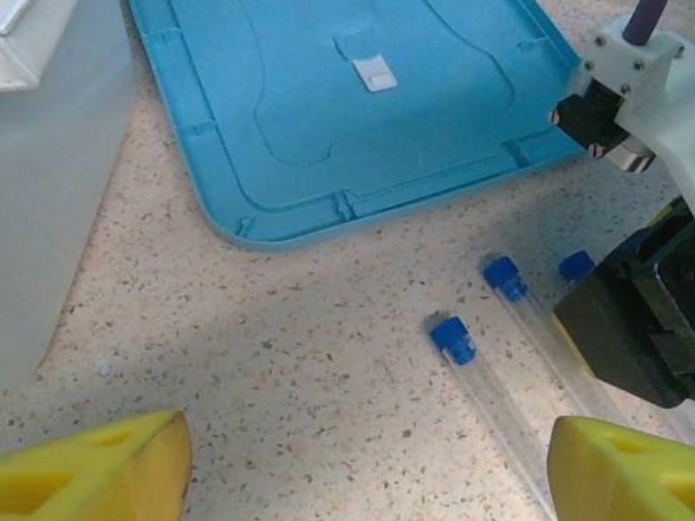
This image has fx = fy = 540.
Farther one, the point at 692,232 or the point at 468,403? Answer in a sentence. For the point at 692,232 versus the point at 468,403, the deeper object is the point at 468,403.
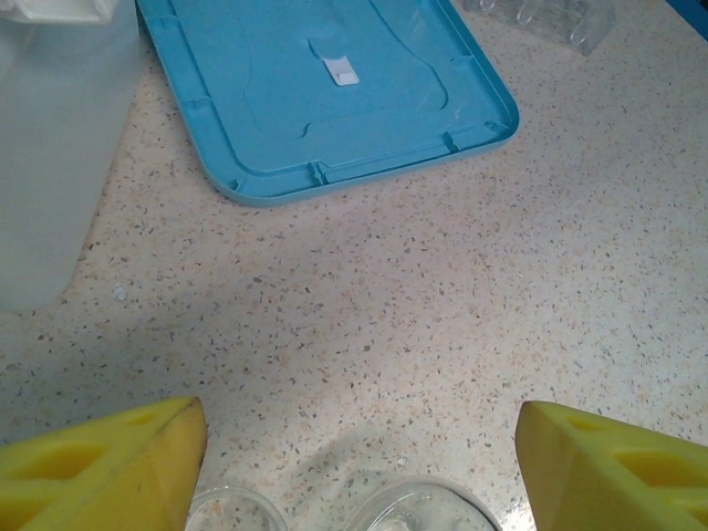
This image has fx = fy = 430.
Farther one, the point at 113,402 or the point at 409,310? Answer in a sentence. For the point at 113,402 versus the point at 409,310, the deeper object is the point at 409,310.
